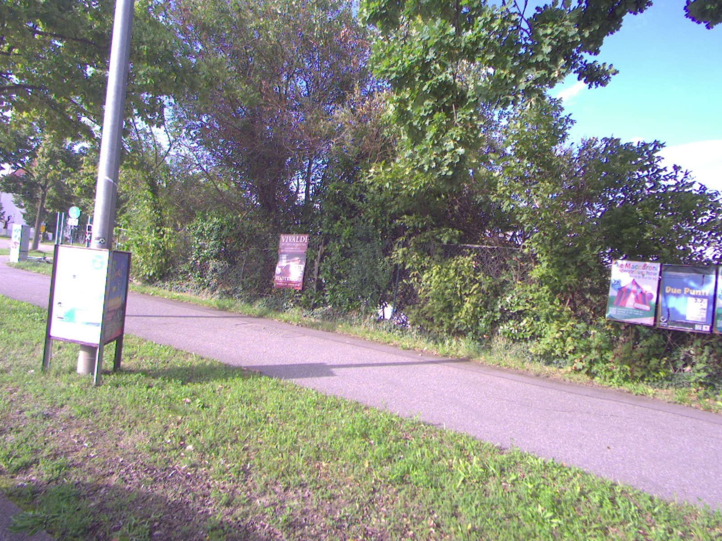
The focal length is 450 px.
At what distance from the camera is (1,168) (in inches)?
1052

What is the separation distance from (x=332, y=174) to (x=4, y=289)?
7.87m

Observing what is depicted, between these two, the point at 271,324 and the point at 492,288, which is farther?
the point at 271,324

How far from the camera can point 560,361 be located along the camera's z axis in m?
6.71

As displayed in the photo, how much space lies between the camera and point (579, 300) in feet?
26.1

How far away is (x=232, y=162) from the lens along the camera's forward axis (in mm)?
10739

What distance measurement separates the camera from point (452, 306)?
7653 mm

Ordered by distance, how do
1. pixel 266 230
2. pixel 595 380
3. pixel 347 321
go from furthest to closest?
1. pixel 266 230
2. pixel 347 321
3. pixel 595 380

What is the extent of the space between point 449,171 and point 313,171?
20.6 ft

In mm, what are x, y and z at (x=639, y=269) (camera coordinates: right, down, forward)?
(3999, -12, 6285)

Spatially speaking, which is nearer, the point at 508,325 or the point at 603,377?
the point at 603,377

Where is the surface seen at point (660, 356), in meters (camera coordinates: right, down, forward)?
(4.24, 1.17, 6.15)

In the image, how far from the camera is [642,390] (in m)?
5.82

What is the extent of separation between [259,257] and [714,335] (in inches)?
354

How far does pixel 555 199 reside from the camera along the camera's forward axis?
23.2ft

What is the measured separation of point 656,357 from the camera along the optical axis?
610cm

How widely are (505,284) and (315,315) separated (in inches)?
156

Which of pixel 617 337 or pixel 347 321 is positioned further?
pixel 347 321

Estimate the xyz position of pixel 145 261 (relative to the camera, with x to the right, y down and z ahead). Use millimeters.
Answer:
(-5663, -214, 11849)

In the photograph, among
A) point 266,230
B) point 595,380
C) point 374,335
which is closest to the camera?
point 595,380

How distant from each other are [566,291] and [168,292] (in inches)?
386

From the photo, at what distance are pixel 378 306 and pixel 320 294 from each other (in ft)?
4.45

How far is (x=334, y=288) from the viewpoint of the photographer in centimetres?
922
